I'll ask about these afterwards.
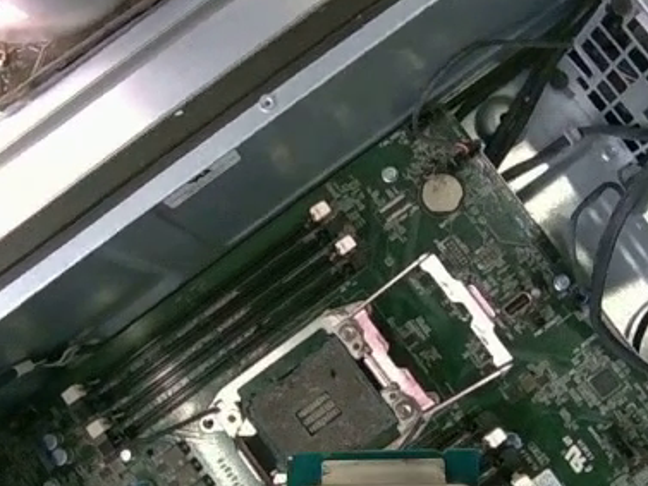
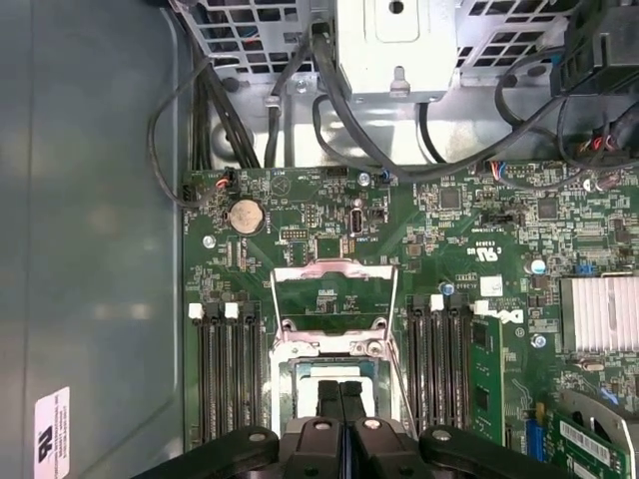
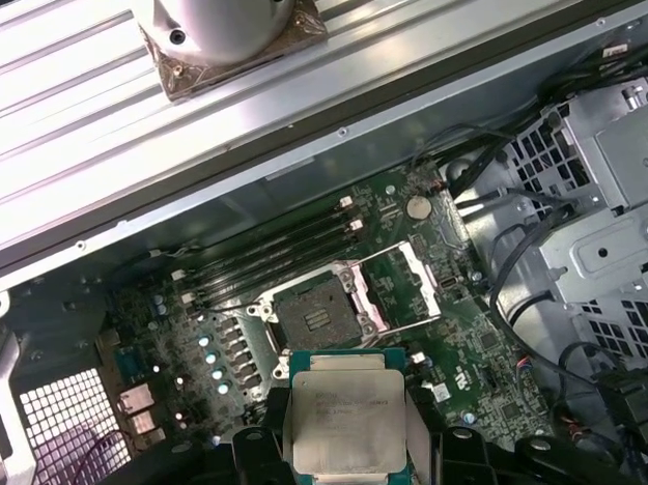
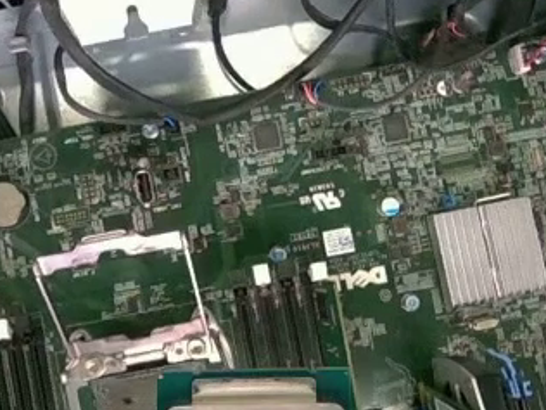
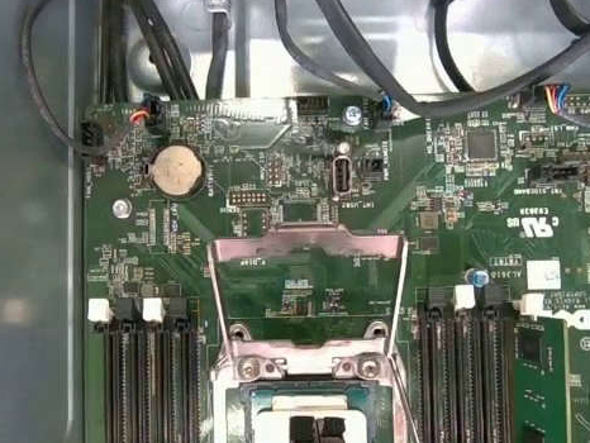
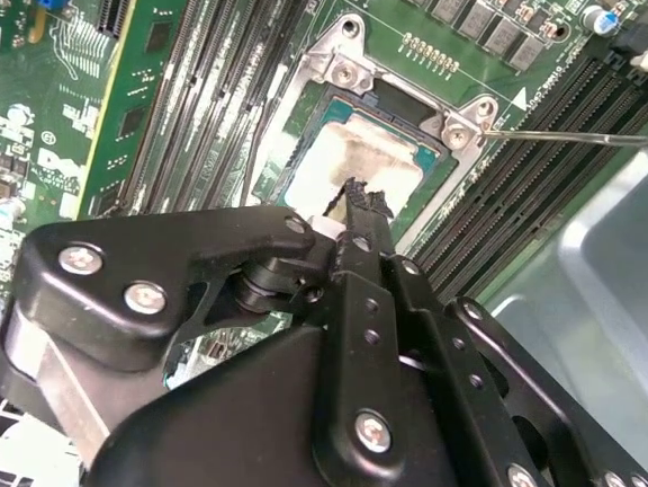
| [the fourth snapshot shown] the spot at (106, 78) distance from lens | 253 millimetres |
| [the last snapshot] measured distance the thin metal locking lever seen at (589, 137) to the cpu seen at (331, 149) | 81 millimetres |
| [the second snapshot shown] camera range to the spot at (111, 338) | 164 millimetres |
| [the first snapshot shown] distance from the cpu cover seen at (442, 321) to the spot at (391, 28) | 172 millimetres |
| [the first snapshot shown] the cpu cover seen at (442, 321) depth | 334 millimetres |
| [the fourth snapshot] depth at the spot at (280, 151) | 314 millimetres |
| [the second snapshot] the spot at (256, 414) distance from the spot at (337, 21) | 209 millimetres |
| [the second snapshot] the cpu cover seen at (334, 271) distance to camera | 234 millimetres |
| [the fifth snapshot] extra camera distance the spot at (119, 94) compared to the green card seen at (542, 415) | 51 millimetres |
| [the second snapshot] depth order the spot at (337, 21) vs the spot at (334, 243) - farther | the spot at (334, 243) |
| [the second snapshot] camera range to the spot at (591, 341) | 220 millimetres |
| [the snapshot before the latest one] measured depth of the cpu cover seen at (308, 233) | 196 millimetres |
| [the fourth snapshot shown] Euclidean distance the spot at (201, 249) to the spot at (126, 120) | 67 millimetres |
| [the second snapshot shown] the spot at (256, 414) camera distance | 232 millimetres |
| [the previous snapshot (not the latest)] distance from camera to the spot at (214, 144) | 206 millimetres |
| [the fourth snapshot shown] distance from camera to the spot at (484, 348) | 314 millimetres |
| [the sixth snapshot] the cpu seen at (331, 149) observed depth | 162 millimetres |
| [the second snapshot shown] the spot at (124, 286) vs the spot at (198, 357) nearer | the spot at (124, 286) |
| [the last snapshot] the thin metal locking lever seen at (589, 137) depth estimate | 117 millimetres |
